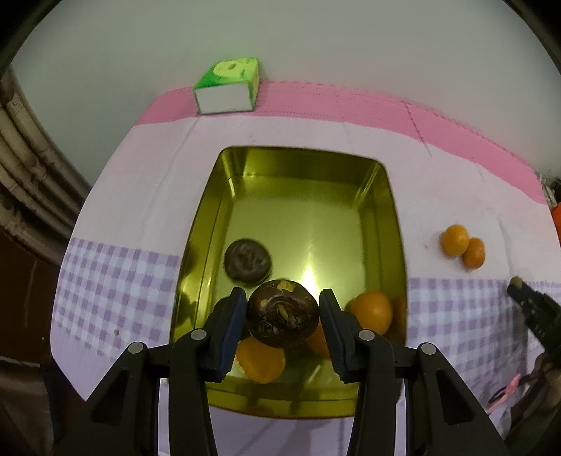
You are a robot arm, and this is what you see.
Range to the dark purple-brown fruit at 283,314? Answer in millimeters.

104 mm

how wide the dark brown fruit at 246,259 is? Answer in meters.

0.041 m

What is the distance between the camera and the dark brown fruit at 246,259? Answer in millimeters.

179 mm

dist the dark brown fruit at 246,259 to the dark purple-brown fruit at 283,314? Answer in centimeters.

8.4 cm

